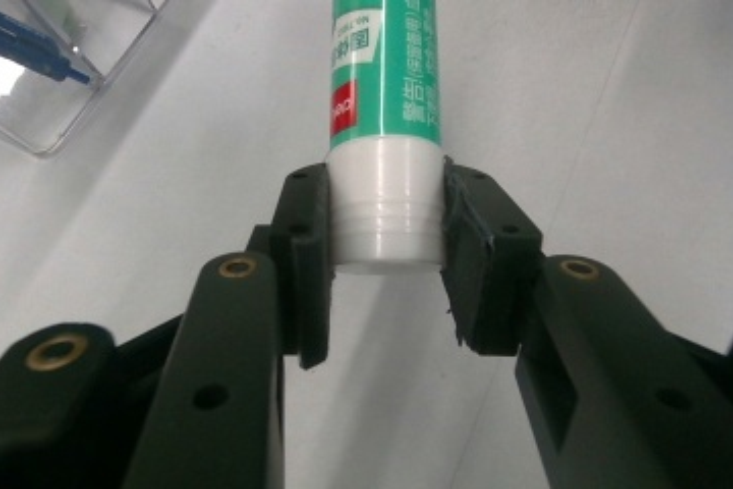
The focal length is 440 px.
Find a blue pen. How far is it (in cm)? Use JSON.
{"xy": [25, 47], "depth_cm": 16.6}
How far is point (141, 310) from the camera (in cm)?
16.7
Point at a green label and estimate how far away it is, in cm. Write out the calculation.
Location: (385, 45)
Edge pixels: (332, 73), (436, 73)
Size in pixels = 436 − 332 = 104 px
Physical size ≈ 2.4 cm
Depth = focal length × physical size ÷ size in pixels = 440 × 2.4 ÷ 104 = 10.2 cm
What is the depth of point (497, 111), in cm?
18.4
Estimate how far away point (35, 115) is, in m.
0.193
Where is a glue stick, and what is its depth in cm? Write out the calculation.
Location: (385, 157)
Edge pixels: (330, 137), (438, 137)
Size in pixels = 438 − 330 = 108 px
Physical size ≈ 2.4 cm
Depth = focal length × physical size ÷ size in pixels = 440 × 2.4 ÷ 108 = 9.8 cm
